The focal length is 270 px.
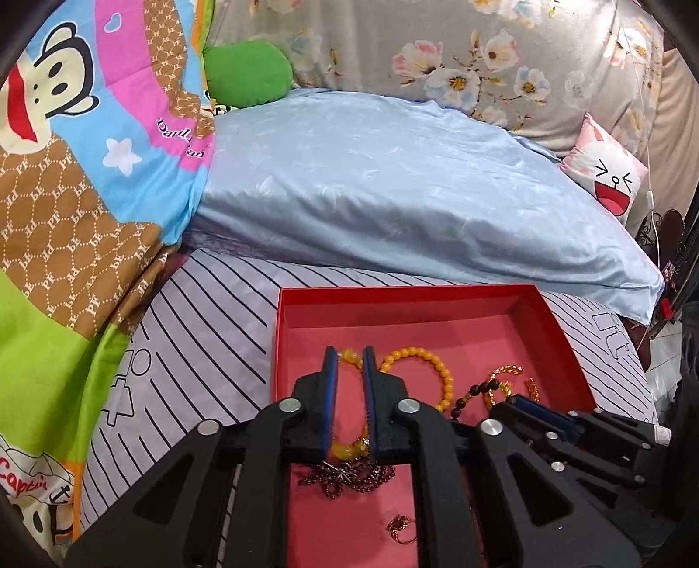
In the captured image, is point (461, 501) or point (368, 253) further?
point (368, 253)

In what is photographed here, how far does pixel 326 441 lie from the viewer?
67mm

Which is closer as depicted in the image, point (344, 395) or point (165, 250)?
point (344, 395)

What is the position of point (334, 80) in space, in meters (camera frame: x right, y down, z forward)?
(-0.055, -0.756, 0.791)

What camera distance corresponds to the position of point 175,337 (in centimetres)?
19.6

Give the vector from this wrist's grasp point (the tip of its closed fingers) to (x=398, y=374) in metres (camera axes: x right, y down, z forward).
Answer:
(0.038, 0.036, 0.069)

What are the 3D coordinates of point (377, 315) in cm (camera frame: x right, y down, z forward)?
(2.3, 2.6, 21.9)

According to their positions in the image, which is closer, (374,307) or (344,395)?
(344,395)

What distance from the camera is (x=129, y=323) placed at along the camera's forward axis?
20.8cm

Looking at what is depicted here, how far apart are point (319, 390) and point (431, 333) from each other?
16.6cm

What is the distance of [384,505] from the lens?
13.0 centimetres

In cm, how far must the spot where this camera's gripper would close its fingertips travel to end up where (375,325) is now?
10.0

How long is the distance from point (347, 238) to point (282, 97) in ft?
2.399

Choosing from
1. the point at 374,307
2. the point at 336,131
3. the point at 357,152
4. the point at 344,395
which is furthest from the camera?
the point at 336,131

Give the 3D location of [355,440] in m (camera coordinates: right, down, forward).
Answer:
(0.004, 0.107, 0.162)

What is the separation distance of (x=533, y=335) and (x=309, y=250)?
0.289 metres

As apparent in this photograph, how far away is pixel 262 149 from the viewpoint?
1.271ft

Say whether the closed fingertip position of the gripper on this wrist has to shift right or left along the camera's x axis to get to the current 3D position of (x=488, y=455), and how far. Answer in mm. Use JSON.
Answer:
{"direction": "right", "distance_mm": 35}

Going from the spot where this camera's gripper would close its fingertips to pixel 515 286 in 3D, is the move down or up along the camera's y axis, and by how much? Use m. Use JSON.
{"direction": "up", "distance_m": 0.032}

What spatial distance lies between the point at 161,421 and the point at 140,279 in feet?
0.516

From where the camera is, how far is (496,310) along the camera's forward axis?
9.60 inches

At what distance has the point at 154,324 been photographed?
20.0 centimetres

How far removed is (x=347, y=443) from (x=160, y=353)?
16.9 cm

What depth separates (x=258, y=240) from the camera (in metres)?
0.342

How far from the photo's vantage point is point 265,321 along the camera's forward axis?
222mm

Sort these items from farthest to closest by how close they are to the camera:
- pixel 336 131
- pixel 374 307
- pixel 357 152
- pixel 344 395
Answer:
pixel 336 131 > pixel 357 152 > pixel 374 307 > pixel 344 395

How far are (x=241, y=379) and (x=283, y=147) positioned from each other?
373 millimetres
